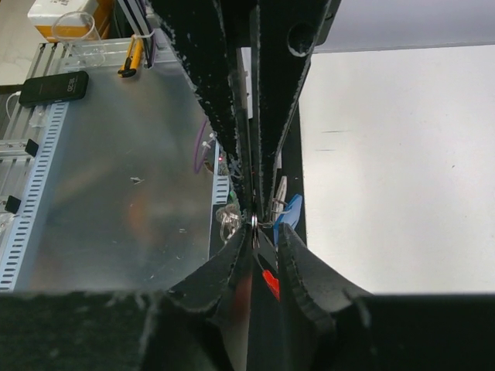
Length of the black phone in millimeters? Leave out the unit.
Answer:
158
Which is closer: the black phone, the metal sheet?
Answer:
metal sheet
